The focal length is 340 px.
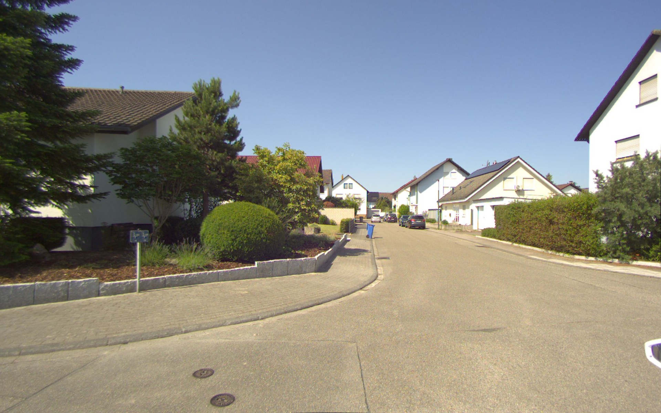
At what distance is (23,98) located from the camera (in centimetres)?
760

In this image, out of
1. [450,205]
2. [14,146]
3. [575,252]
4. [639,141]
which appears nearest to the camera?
[14,146]

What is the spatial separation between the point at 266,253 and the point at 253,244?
0.54 meters

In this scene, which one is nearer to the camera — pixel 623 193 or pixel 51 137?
pixel 51 137

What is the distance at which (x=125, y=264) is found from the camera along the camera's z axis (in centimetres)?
718

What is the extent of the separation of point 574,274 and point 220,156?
37.1ft

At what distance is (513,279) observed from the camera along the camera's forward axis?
316 inches

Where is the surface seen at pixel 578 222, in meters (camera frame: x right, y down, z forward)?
(9.05, 0.48, 12.47)

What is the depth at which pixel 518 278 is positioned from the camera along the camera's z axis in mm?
8238

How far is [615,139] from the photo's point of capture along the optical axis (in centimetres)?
1928

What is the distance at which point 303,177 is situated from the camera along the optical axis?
11.8 m

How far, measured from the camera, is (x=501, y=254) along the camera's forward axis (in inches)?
528

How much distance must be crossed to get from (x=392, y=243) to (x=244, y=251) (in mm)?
10026

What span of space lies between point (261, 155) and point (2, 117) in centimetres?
708

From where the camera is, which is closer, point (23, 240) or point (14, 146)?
point (14, 146)

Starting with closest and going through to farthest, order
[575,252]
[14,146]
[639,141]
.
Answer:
1. [14,146]
2. [575,252]
3. [639,141]

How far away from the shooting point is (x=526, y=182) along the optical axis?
36907 millimetres

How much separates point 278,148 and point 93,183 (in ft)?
19.8

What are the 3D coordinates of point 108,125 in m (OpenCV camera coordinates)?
(-6.91, -2.47, 10.43)

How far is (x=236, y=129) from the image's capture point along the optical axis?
1382 centimetres

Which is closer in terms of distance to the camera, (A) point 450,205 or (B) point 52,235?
(B) point 52,235

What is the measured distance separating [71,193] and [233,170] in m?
4.94

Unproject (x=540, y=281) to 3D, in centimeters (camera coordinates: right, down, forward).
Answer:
(476, 160, 779)
